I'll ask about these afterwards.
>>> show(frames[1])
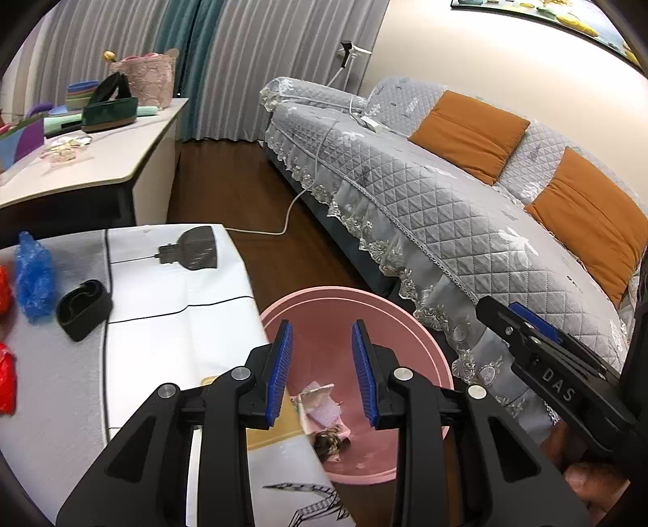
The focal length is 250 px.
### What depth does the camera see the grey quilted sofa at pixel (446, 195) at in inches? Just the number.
18.2

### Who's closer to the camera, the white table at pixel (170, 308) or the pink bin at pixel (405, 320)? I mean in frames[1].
white table

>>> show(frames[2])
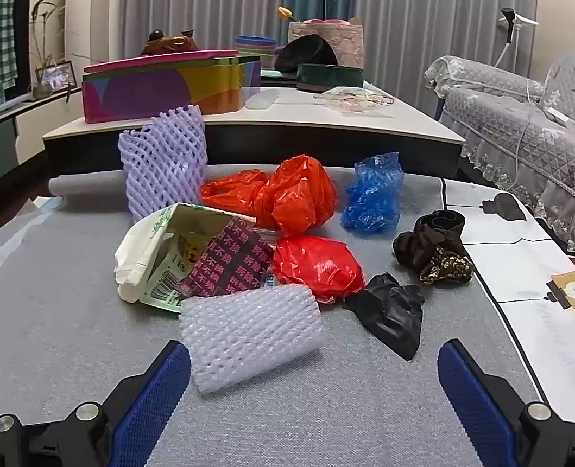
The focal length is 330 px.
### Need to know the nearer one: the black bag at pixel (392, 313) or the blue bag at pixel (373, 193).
black bag

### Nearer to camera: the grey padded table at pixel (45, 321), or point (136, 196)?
grey padded table at pixel (45, 321)

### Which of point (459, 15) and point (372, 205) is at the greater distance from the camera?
point (459, 15)

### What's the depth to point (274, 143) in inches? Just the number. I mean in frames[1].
50.1

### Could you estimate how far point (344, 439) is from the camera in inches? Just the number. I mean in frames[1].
15.1

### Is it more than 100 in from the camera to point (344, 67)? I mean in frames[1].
Nope

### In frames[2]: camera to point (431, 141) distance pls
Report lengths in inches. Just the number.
14.7

